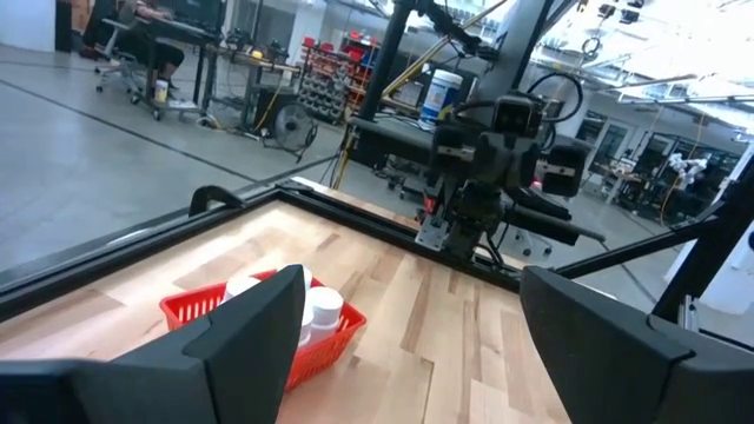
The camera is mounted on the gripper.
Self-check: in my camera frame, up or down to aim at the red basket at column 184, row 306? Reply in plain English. In the wrist camera image, pointing straight at the red basket at column 184, row 306 requires the gripper to move down.
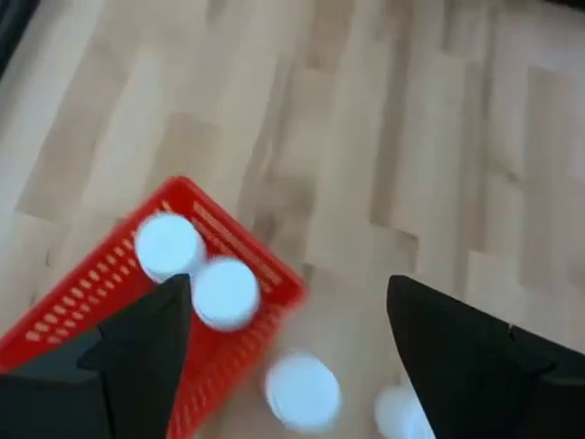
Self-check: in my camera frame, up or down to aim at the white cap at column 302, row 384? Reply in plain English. In the wrist camera image, pointing straight at the white cap at column 302, row 384 requires the gripper to move down.
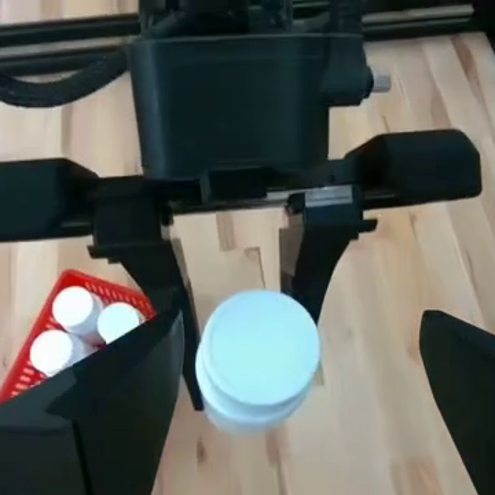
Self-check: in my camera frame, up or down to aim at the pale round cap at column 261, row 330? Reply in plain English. In the wrist camera image, pointing straight at the pale round cap at column 261, row 330 requires the gripper to move down.
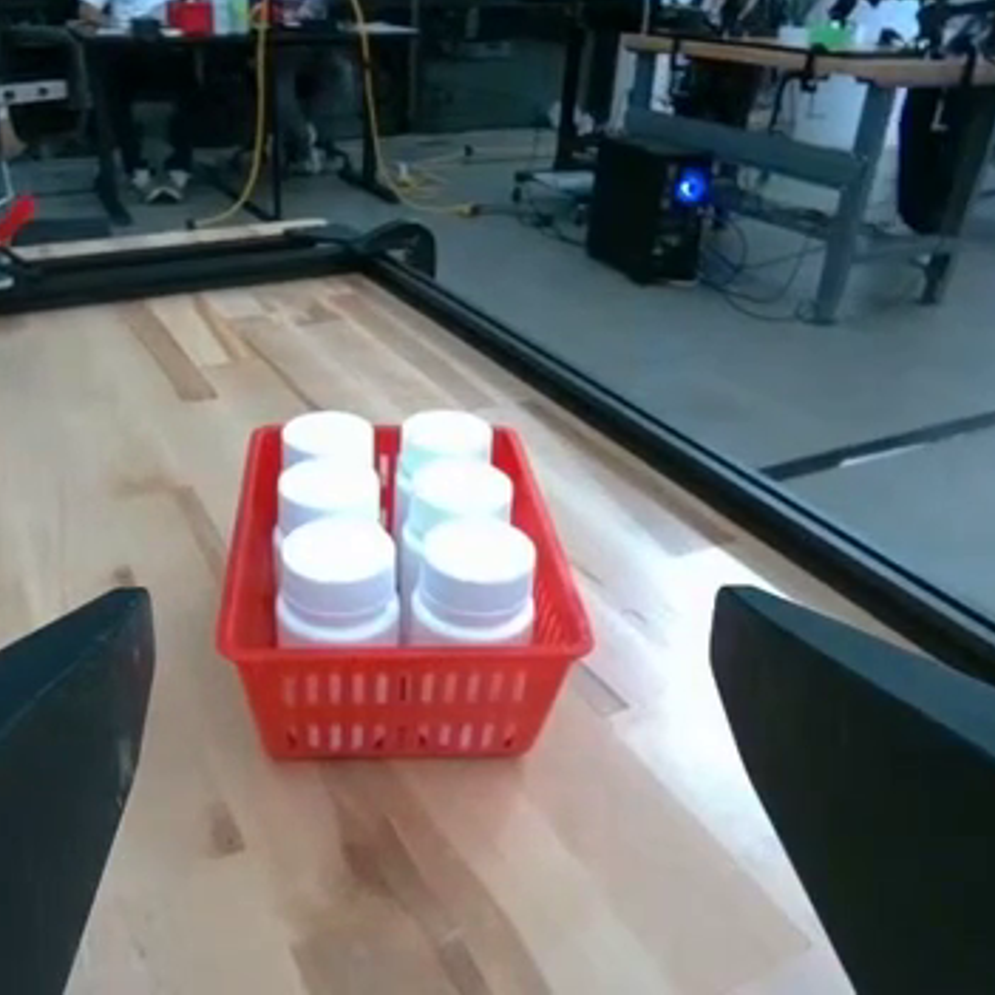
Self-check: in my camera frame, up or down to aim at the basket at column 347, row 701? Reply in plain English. In the wrist camera image, pointing straight at the basket requires the gripper to move down.
